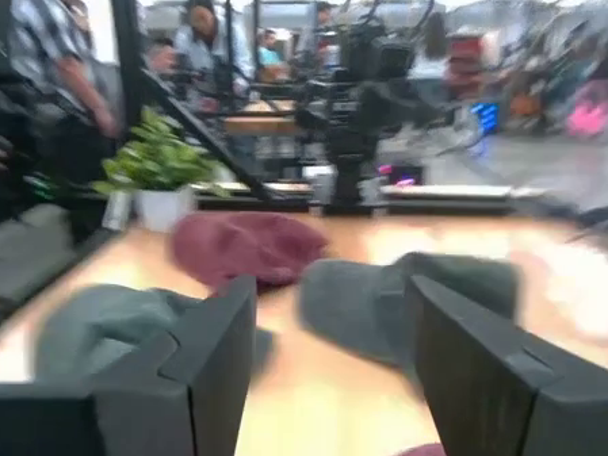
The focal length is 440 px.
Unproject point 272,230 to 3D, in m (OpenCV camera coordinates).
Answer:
(-0.043, 0.004, 0.599)

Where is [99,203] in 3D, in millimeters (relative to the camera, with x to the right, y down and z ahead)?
(-362, -43, 766)

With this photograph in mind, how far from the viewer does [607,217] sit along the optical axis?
27.12 inches

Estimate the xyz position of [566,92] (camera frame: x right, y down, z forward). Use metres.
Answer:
(2.395, -1.235, 4.042)

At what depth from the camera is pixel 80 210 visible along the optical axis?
0.76 m

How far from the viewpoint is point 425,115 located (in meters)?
0.56

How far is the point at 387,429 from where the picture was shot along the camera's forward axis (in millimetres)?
321

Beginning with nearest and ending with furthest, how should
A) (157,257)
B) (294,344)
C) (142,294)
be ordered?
(142,294) → (294,344) → (157,257)

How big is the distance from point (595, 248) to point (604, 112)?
4316 millimetres

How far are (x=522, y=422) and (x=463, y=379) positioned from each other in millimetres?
16

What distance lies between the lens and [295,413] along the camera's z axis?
33.4cm

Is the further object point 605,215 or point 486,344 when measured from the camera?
point 605,215

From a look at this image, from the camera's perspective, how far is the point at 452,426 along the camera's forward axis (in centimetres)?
8.4

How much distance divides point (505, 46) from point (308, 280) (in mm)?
4174

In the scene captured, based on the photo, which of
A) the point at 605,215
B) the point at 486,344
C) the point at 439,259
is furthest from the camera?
the point at 605,215

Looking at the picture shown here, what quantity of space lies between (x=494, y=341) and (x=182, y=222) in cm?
57.1

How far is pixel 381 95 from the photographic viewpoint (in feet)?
1.85

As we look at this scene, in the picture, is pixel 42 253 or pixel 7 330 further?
pixel 42 253

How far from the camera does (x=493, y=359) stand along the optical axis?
7.0 centimetres

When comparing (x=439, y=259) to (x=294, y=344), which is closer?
(x=294, y=344)

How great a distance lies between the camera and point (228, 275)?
0.50 m

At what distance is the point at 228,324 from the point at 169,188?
2.042 ft

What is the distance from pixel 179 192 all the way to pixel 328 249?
0.24 m
